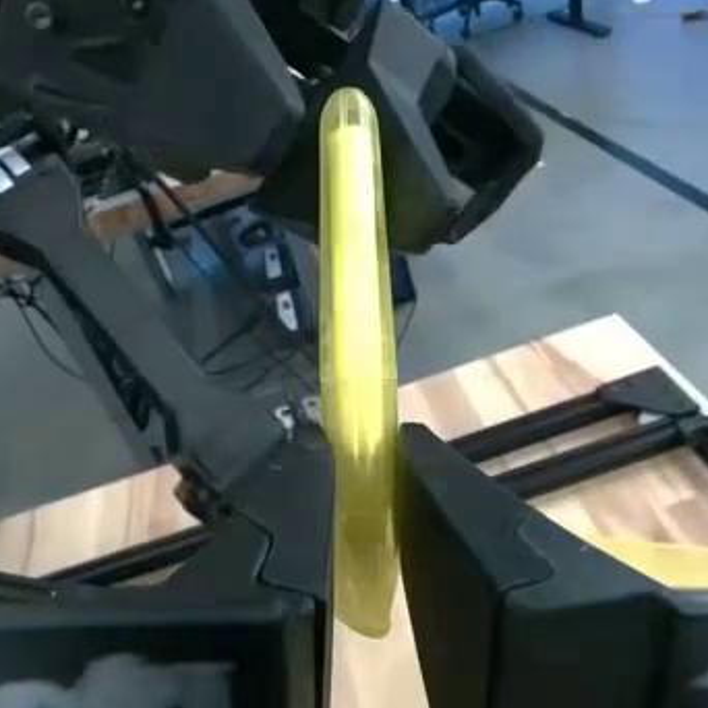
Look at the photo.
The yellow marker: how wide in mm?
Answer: 11 mm.
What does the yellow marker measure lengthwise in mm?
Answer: 88 mm.
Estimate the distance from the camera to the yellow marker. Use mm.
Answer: 101 mm.
